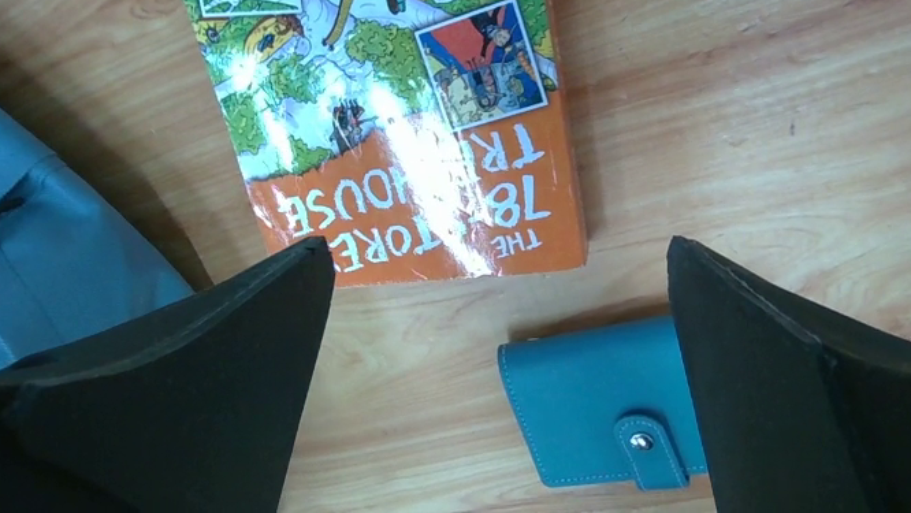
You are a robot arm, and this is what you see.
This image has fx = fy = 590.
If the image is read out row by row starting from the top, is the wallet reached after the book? yes
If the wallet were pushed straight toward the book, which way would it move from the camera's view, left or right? left
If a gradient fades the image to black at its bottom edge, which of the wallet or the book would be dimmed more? the wallet
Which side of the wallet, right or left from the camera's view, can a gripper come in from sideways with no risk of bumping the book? right
